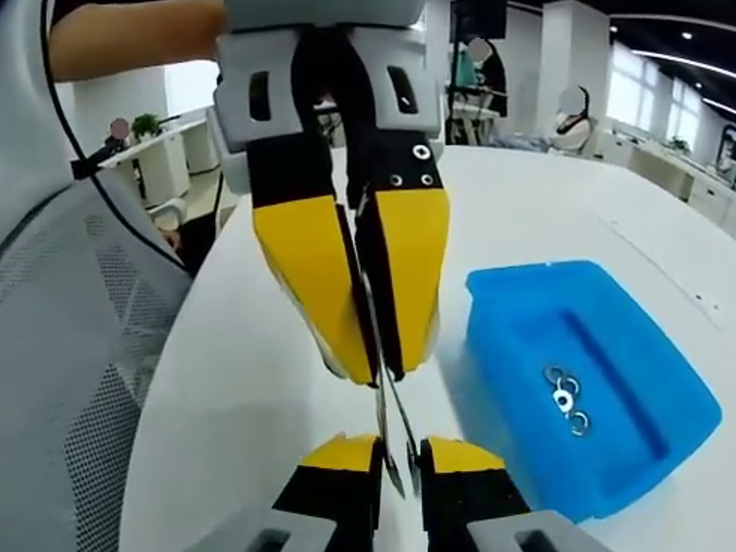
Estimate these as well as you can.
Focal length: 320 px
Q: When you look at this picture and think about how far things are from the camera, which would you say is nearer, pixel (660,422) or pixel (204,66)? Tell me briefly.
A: The closer one is pixel (660,422).
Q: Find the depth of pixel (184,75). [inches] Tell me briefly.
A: Somewhere near 126.3 inches.
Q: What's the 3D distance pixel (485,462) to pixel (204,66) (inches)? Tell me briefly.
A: Just about 193.0 inches.
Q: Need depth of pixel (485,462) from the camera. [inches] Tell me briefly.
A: About 3.0 inches from the camera.
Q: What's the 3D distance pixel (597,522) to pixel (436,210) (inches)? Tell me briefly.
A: Roughly 7.1 inches.
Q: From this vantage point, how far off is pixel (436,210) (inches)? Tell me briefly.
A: About 3.2 inches.
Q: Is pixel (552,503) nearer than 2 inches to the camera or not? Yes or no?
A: no
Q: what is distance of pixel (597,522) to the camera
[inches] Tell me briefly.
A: Approximately 3.8 inches.
